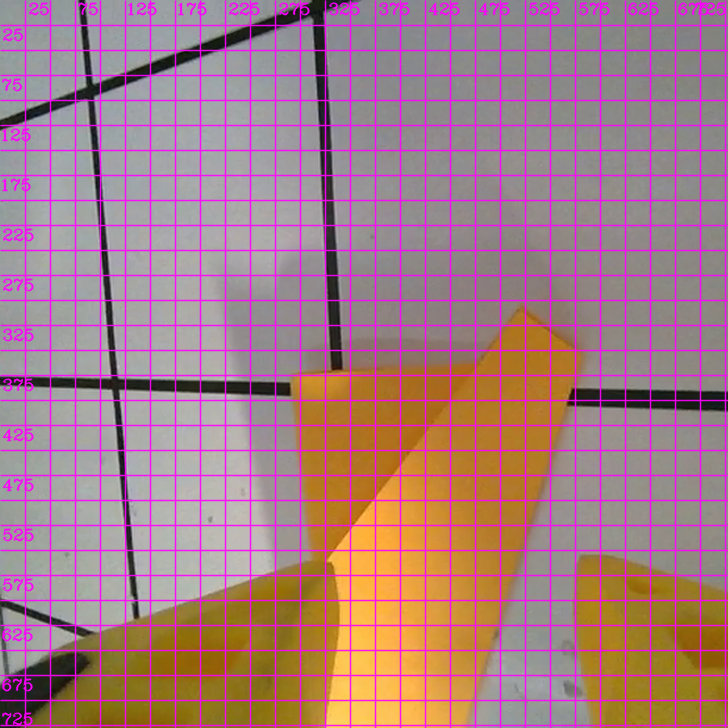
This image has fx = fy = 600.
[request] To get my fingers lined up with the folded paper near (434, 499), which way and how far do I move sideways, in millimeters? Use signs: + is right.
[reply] -4
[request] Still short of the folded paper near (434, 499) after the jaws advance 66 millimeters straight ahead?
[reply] No.
